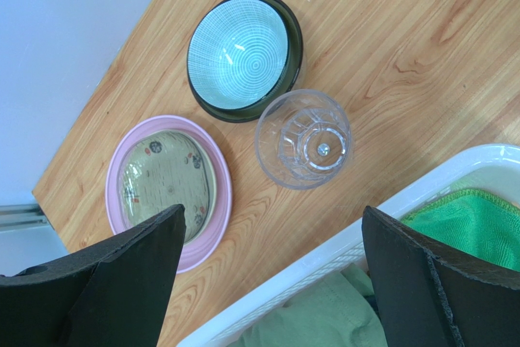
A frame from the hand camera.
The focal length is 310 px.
Question: Suppose a robot must pull the large pink plate at pixel 158,125, not push it, so it ends up further off-centre in the image. Which side of the large pink plate at pixel 158,125 should the gripper hold, right or left?
Answer: left

Question: Would shoving the smaller cream patterned plate at pixel 164,184 rightward bring it closer to the middle of the picture?
Answer: yes

Question: If the smaller cream patterned plate at pixel 164,184 were nudged toward the picture's centre line, which way would it travel, left or right?
Answer: right

Question: To push the green cloths at pixel 498,231 aside, should the gripper travel along the left or right part of the frame?
Answer: right

